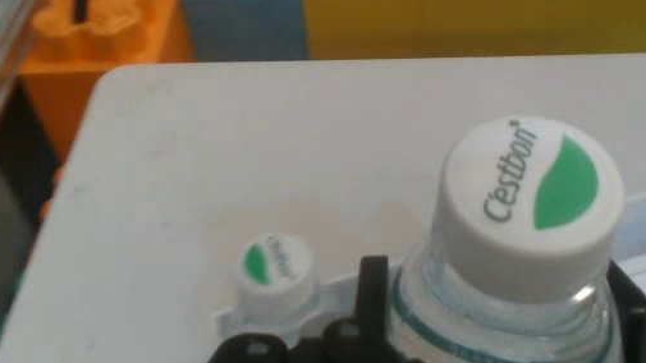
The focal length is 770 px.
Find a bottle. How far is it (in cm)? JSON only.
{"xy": [503, 302], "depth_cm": 14.5}
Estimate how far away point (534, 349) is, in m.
0.148
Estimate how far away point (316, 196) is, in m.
0.574
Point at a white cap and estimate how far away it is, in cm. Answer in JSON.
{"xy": [532, 192], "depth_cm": 14.1}
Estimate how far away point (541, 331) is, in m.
0.148
